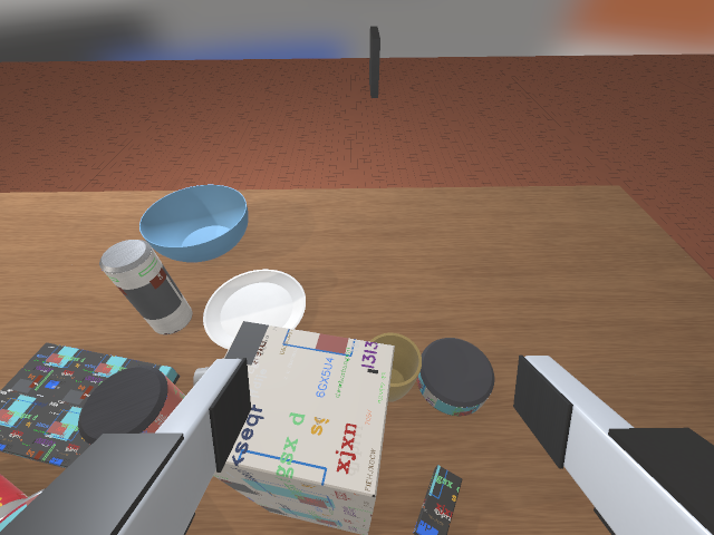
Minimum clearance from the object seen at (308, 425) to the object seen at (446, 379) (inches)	3 inches
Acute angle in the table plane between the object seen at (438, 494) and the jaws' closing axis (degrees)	61 deg
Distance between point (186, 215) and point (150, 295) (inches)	10 inches
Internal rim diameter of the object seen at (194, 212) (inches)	6 inches
